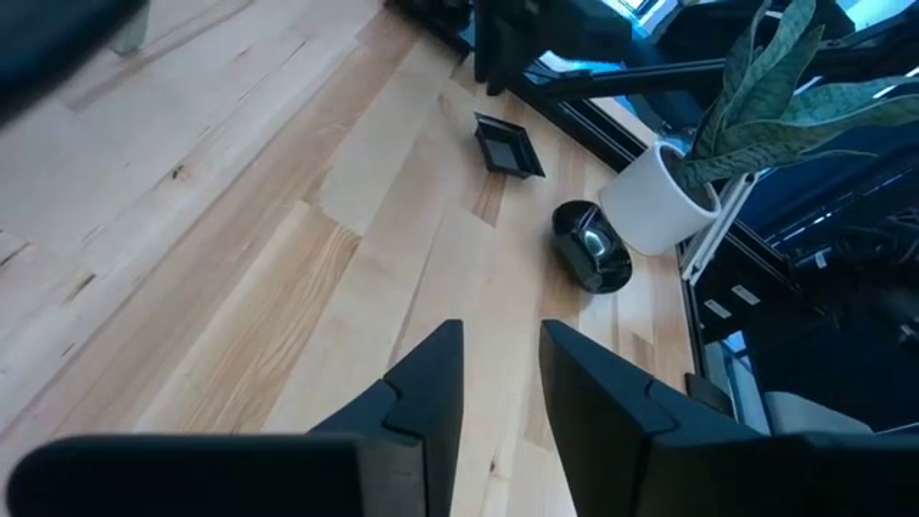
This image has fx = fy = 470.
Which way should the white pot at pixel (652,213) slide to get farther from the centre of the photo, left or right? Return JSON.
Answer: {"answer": "right"}
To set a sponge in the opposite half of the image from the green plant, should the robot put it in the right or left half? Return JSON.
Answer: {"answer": "left"}
